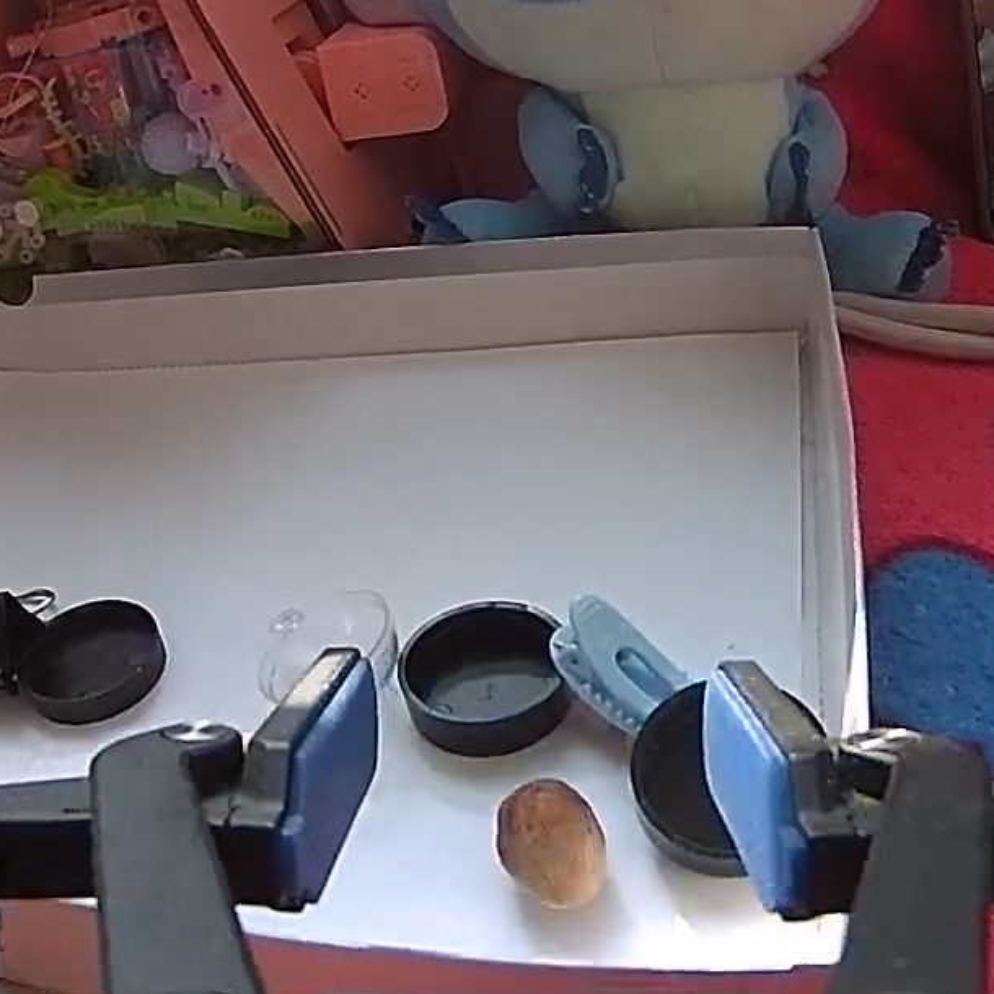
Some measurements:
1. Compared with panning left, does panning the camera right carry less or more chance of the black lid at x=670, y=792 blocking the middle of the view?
More
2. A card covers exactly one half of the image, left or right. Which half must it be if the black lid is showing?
Left
